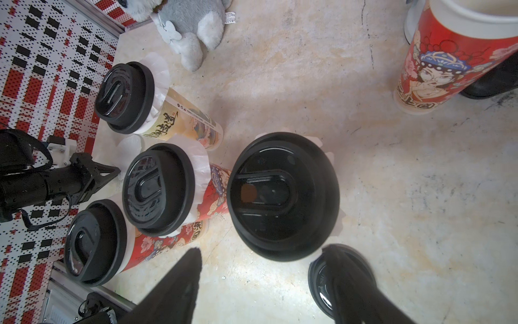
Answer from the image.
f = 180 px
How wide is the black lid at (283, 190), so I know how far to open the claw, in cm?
Around 7.8 centimetres across.
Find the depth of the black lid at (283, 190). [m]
Around 0.129 metres.
